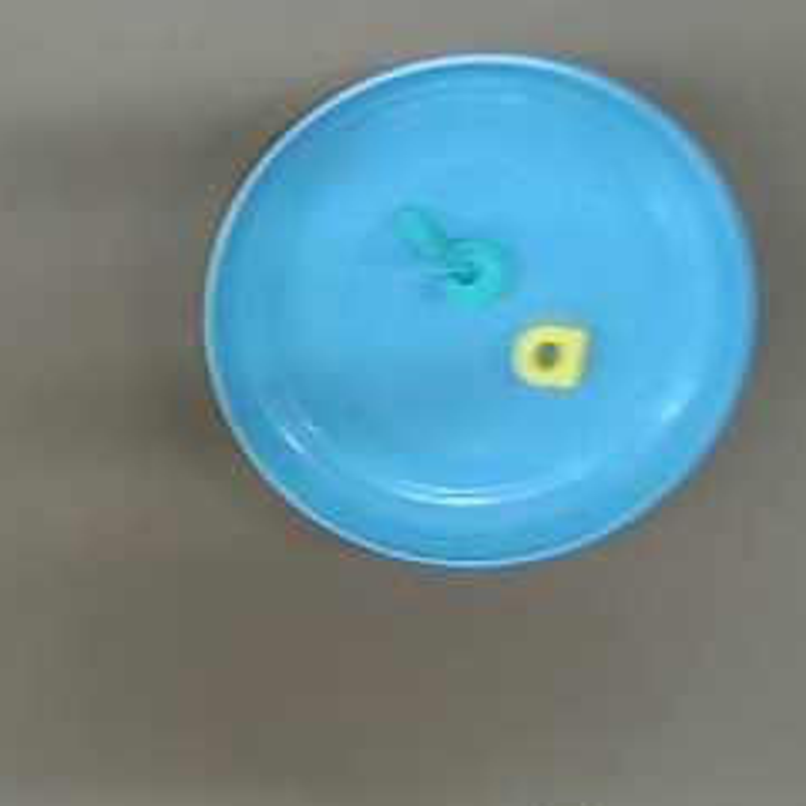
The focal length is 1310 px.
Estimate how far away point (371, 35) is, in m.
0.46
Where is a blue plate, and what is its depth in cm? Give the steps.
Pixel: (481, 297)
Opposite edges: (206, 310), (753, 310)
Apparent size = 753 - 206 = 547 px
True size: about 19.6 cm
Distance from the camera = focal length * true size / apparent size = 1310 * 19.6 / 547 = 46.9 cm
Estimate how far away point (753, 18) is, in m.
0.45
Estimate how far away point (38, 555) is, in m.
0.55
